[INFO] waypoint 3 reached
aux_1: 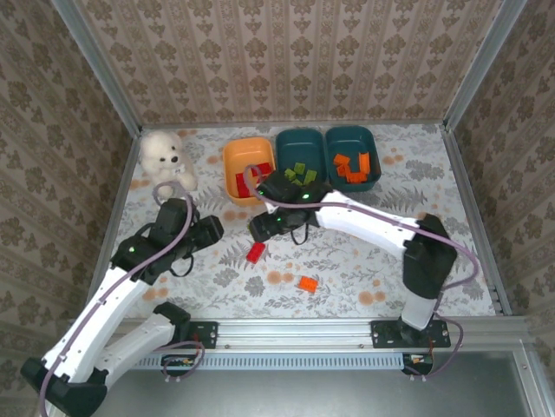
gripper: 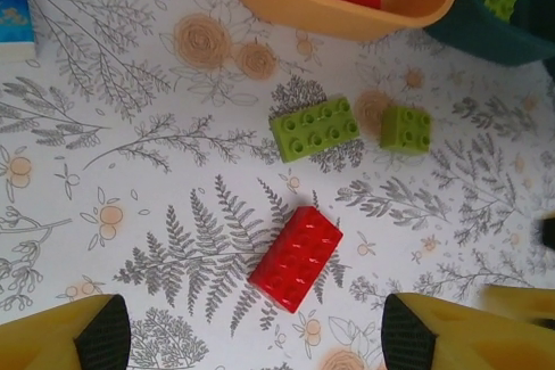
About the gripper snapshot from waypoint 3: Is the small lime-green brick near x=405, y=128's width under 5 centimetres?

yes

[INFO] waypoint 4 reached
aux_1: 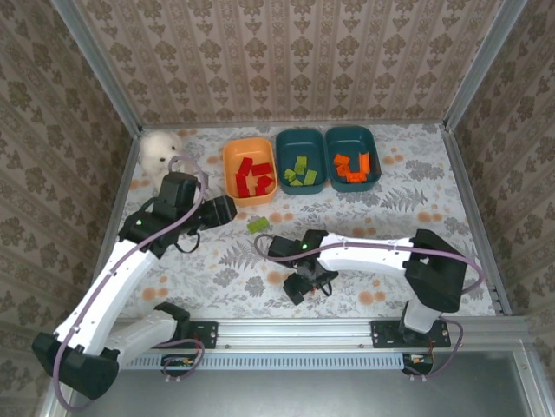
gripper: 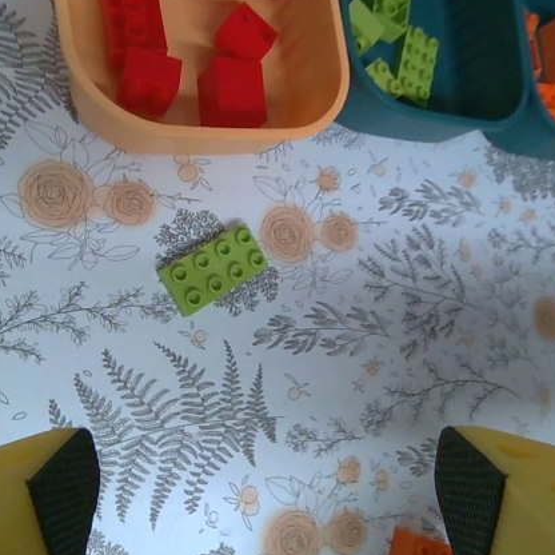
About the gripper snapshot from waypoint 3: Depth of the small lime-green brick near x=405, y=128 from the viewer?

33.4 centimetres

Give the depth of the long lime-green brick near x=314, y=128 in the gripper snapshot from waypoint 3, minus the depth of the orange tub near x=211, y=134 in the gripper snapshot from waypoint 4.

5.0 centimetres

